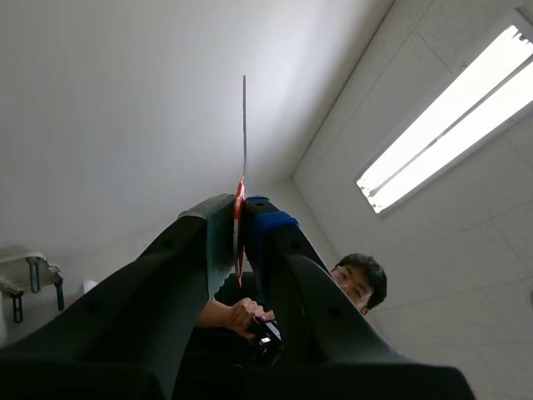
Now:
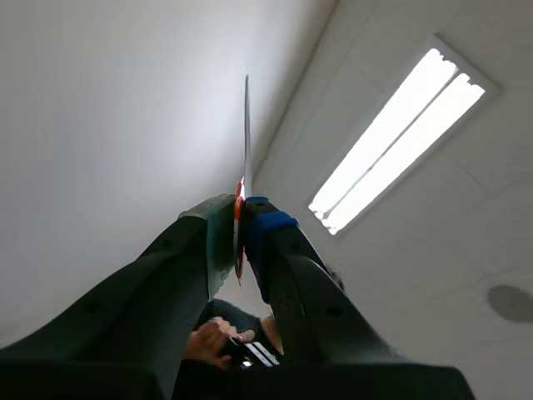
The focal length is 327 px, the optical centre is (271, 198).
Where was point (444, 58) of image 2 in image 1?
[522, 37]
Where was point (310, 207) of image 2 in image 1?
[358, 182]
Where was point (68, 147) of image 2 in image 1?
[141, 101]
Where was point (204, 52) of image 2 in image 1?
[270, 19]
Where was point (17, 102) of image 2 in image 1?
[104, 58]
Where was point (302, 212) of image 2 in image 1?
[349, 187]
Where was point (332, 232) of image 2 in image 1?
[376, 211]
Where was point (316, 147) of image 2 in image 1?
[372, 122]
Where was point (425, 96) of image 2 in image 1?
[494, 77]
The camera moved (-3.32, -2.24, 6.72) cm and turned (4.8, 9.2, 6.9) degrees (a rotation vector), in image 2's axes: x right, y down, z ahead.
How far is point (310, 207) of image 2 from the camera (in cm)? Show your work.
Same point in image 1: (358, 182)
Lens distortion: small
Without the rotation = (358, 182) rotated by (-4.8, -9.2, -6.9) degrees = (303, 203)
Shift in x = 303 - 310 = -7 px, too small to triangulate
Depth by eye ≈ 205.2 cm
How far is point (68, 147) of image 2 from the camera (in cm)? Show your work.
Same point in image 1: (141, 101)
Lens distortion: small
Without the rotation = (141, 101) rotated by (-4.8, -9.2, -6.9) degrees = (69, 144)
Shift in y = 144 - 147 = -3 px, too small to triangulate
Depth by eye ≈ 114.4 cm
